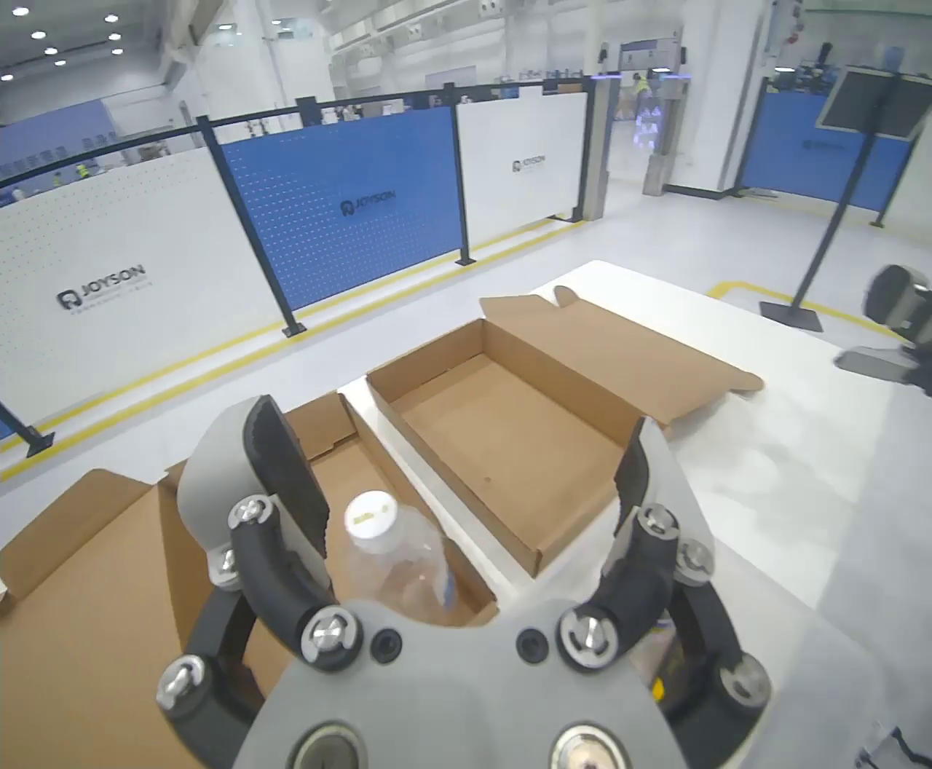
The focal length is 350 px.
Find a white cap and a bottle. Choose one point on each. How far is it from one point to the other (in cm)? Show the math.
White cap: pixel (370, 516), depth: about 19.2 cm
Bottle: pixel (396, 559), depth: about 19.9 cm
Offset across the image: about 3.0 cm
Depth offset = 19.9 - 19.2 = 0.7 cm
Straight-line distance = sqrt(offset across the image^2 + depth offset^2) = sqrt(3.0^2 + 0.7^2) = 3.1 cm
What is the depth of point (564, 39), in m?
3.291
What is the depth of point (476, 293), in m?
2.453
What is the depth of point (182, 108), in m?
2.091
